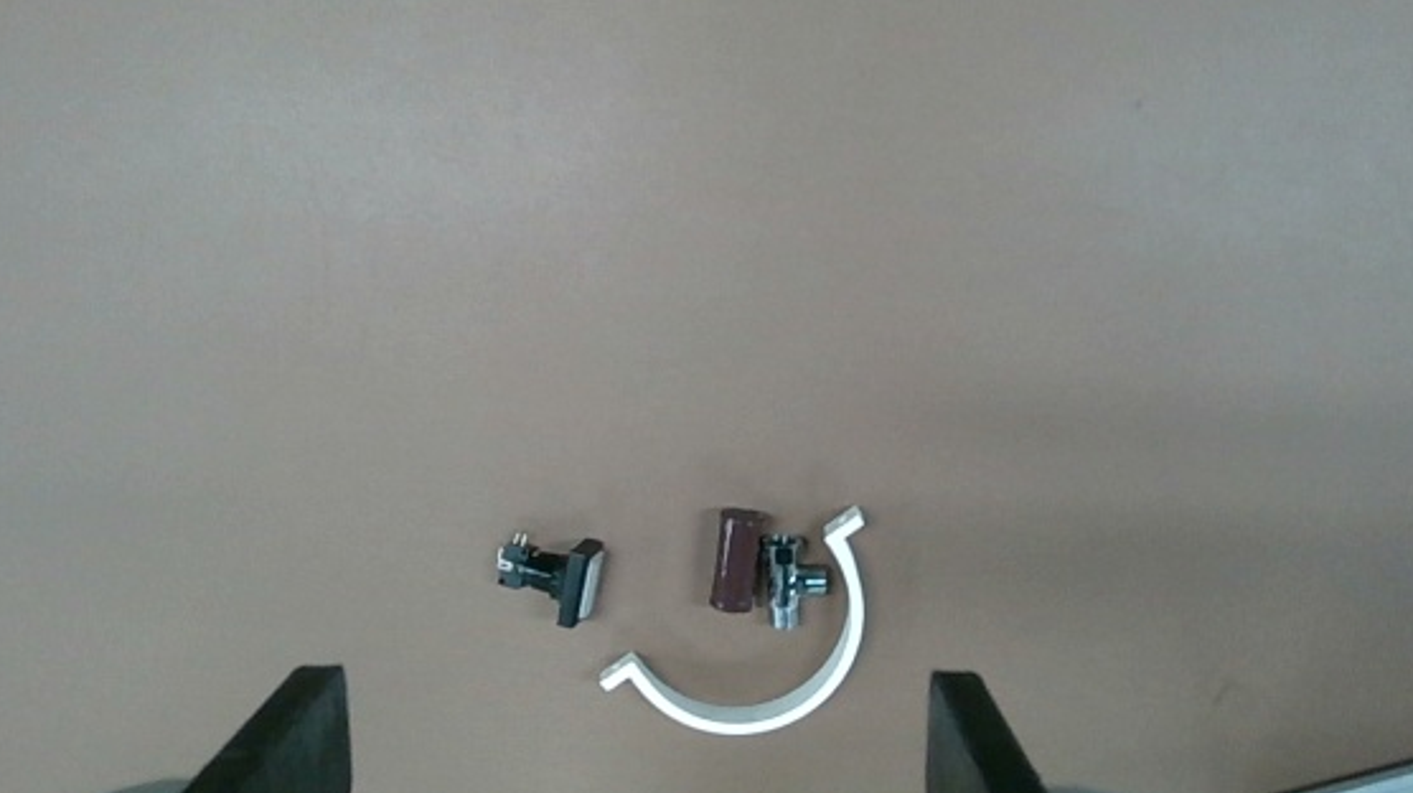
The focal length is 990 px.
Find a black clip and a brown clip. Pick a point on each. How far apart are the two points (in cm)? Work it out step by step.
Black clip: at (560, 580), depth ≈ 62.3 cm
Brown clip: at (730, 557), depth ≈ 62.1 cm
Offset in the image plane ≈ 10.9 cm
Depth offset = 62.3 - 62.1 = 0.2 cm
Distance = √(offset in the image plane² + depth offset²) = √(10.9² + 0.2²) = 10.9 cm
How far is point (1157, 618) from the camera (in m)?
0.635
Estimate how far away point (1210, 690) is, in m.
0.639
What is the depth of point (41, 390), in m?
0.639
